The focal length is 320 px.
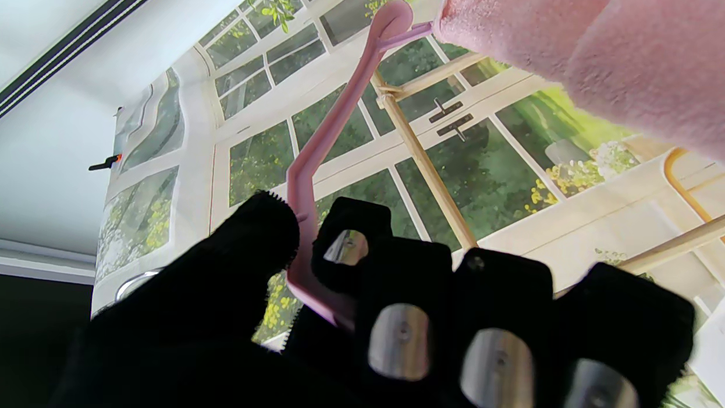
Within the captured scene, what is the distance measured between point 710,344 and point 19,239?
168.7 centimetres

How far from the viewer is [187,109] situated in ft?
2.905

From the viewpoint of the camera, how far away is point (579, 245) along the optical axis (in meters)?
0.440

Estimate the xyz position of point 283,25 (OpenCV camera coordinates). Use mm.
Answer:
(-228, -515, 925)

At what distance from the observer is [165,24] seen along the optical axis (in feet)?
3.025

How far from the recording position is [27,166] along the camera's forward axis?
96.4cm

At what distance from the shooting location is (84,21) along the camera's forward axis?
0.836m

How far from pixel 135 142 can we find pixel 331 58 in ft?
1.929

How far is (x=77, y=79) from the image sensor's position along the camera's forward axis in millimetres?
906

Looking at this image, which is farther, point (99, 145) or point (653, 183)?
point (99, 145)

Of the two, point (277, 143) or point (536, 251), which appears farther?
point (277, 143)

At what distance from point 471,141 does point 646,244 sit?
0.974ft

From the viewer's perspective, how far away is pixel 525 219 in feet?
1.567

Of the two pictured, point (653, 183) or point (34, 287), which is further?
point (34, 287)

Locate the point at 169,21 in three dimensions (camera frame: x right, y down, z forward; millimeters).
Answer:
(-554, -522, 922)

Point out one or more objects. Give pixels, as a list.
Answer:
- hanger (317, 163)

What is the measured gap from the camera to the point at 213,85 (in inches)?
35.42

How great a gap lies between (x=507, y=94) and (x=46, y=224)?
1.450 metres
